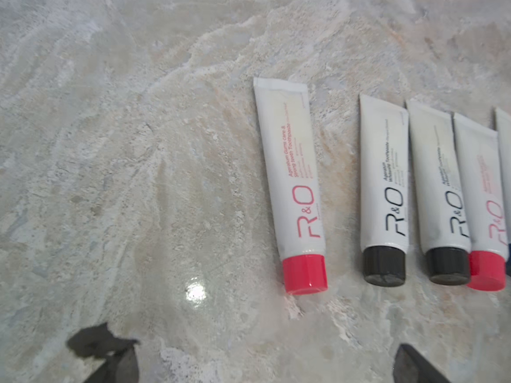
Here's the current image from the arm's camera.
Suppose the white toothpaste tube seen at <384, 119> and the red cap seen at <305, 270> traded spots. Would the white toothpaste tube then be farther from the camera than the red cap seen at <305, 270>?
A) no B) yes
A) no
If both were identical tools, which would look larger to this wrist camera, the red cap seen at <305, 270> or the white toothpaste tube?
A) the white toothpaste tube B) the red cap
B) the red cap
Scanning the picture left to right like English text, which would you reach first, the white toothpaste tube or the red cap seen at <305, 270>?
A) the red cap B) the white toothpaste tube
A) the red cap
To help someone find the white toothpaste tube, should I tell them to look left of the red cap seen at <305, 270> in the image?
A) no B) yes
A) no
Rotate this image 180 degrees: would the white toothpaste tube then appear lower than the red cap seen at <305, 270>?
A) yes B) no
A) yes
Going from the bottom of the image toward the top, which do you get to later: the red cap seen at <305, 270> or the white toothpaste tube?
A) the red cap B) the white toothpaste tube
B) the white toothpaste tube
